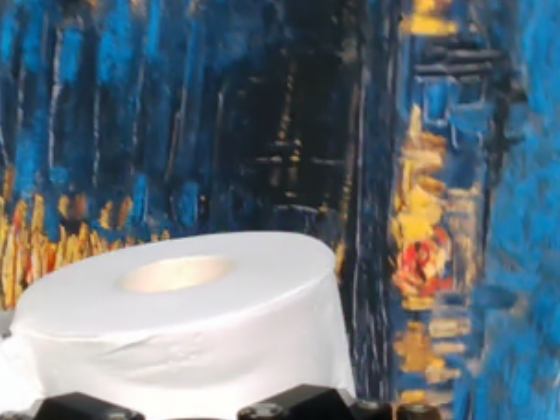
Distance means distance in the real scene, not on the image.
The distance of the spot at pixel (x=518, y=221) from the spot at pixel (x=227, y=13) is about 159 mm.
The spot at pixel (x=518, y=221) has a depth from the camera of 385 mm.
Looking through the camera, the spot at pixel (x=46, y=258) is about 361 mm away.
